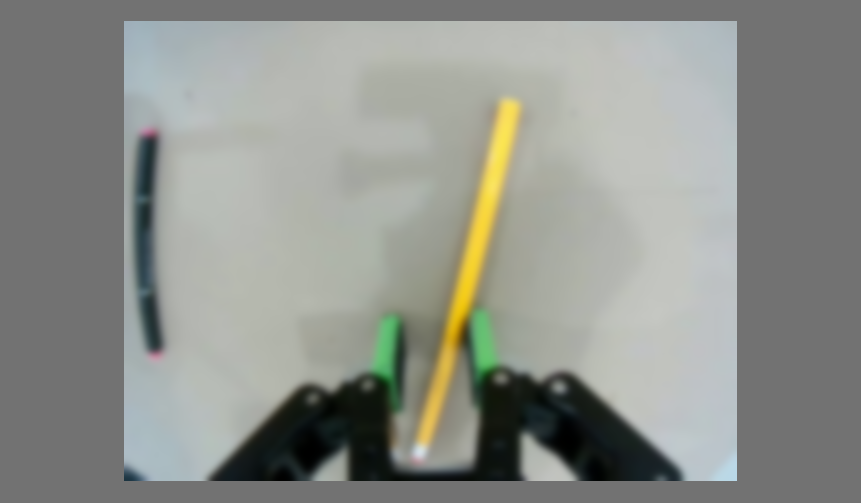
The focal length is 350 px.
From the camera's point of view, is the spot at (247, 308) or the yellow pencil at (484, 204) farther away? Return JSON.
{"value": "spot at (247, 308)"}
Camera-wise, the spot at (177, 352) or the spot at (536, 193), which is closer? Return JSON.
{"value": "spot at (536, 193)"}
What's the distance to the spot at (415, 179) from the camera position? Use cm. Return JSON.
{"value_cm": 12.9}
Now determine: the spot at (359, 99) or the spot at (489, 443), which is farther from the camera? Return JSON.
{"value": "spot at (359, 99)"}
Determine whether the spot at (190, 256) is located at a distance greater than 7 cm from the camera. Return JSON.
{"value": true}
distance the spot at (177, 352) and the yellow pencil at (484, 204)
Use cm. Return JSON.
{"value_cm": 18.9}
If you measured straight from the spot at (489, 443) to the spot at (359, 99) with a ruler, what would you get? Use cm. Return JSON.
{"value_cm": 12.0}
